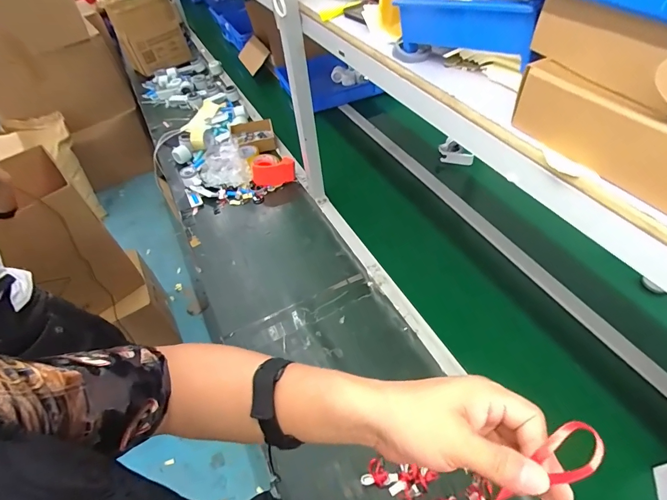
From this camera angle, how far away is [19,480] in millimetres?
208

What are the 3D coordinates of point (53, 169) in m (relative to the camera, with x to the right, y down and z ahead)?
(-1.010, -0.290, 1.358)

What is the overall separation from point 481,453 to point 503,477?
0.018 m

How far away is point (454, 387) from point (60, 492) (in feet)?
0.857

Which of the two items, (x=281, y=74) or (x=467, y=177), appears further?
(x=281, y=74)

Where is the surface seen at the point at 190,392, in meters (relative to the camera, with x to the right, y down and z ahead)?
(-0.139, 0.140, 0.368)

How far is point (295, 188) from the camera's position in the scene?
4.284 feet

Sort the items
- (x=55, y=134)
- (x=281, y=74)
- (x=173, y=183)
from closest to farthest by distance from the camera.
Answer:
(x=173, y=183), (x=281, y=74), (x=55, y=134)

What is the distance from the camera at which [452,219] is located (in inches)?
52.60

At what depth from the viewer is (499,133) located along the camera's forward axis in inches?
18.31

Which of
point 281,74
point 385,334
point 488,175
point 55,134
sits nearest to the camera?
point 385,334

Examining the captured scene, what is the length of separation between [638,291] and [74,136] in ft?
8.678

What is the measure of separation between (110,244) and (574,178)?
1.513 m

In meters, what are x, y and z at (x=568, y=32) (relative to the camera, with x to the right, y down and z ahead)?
(0.262, -0.243, 0.419)

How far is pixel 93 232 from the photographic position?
4.525 feet

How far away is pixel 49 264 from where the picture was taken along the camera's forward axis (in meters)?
1.329

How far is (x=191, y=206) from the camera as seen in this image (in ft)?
4.169

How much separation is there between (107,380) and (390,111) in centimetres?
157.0

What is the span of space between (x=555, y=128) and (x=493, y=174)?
0.874m

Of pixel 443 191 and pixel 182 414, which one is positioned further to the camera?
pixel 443 191

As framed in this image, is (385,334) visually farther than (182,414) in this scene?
Yes

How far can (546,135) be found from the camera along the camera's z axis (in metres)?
0.442

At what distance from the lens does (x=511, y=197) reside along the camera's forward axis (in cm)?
123.9
